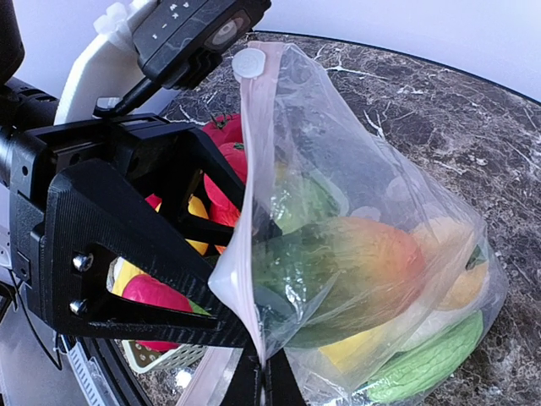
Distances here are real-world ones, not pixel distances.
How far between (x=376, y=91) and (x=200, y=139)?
384 millimetres

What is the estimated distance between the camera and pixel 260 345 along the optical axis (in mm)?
77

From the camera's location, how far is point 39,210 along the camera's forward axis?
0.237 ft

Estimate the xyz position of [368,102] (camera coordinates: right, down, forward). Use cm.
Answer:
(16.9, -16.1, 42.2)

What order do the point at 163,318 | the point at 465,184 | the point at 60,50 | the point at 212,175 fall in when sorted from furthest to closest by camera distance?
the point at 60,50, the point at 465,184, the point at 212,175, the point at 163,318

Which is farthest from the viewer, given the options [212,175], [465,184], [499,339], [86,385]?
[86,385]

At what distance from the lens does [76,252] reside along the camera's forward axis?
72mm

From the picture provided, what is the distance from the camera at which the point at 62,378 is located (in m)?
0.39

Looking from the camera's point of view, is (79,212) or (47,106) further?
(47,106)

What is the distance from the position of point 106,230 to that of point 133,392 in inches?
15.78

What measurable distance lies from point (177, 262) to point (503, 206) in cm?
36.9

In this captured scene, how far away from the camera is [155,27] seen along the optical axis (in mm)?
81

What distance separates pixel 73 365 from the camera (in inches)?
15.37

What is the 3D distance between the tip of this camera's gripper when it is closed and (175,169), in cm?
10.6

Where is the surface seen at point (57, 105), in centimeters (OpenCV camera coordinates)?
(-9.7, -4.6, 10.8)

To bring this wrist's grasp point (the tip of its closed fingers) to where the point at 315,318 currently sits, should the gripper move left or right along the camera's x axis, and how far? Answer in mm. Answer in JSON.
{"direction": "right", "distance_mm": 20}

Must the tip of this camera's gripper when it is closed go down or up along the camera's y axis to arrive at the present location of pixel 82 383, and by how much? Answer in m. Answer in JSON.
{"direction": "down", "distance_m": 0.259}

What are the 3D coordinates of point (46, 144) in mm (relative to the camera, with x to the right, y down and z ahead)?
(-69, -19, 73)

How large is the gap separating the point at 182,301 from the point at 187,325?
0.505 ft

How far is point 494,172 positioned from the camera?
0.29m

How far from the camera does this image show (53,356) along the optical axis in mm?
418

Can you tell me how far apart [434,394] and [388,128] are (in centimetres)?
34.7

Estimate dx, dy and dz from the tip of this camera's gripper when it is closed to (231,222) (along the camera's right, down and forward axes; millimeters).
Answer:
(-33, -32, 205)

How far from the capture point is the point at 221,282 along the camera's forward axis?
0.267 ft

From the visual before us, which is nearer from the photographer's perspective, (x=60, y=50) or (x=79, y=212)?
(x=79, y=212)

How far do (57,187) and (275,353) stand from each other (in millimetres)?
78

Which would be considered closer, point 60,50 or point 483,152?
point 483,152
